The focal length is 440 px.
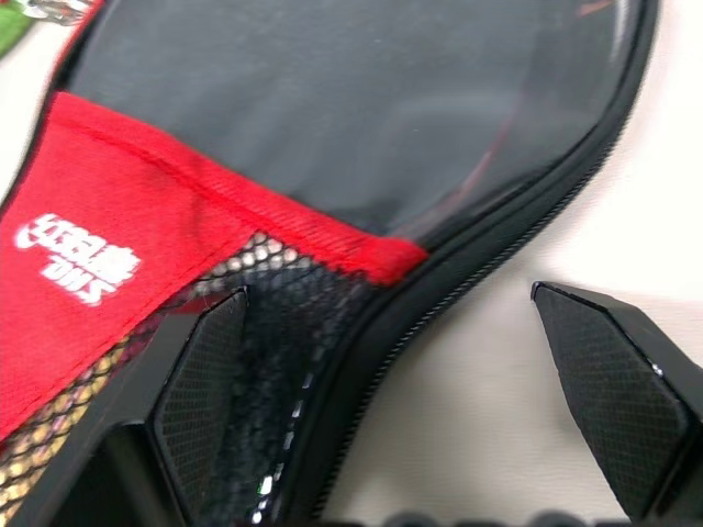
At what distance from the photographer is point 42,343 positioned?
0.106 metres

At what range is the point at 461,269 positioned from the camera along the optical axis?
0.097 meters

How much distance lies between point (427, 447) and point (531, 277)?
48 mm

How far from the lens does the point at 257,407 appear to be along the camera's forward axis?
91 mm

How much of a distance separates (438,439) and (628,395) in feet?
0.141

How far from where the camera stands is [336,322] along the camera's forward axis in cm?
9.1

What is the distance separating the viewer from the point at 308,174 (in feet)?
0.356

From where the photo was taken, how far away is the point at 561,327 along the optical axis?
8.9 cm

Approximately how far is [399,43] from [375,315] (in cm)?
7.5

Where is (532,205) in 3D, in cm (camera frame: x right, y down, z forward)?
(4.5, -1.4, 10.3)

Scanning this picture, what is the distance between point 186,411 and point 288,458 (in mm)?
29

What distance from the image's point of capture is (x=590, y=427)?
80 millimetres

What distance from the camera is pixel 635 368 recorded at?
0.068 m

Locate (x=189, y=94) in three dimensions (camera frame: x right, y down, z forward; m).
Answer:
(-0.044, -0.048, 0.122)

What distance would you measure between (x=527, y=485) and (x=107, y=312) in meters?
0.105

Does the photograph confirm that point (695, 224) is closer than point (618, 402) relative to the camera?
No

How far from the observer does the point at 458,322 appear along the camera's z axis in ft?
0.349

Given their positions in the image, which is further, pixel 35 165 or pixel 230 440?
pixel 35 165

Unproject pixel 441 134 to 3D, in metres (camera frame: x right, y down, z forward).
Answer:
(0.023, -0.031, 0.104)

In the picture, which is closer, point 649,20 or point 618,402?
point 618,402
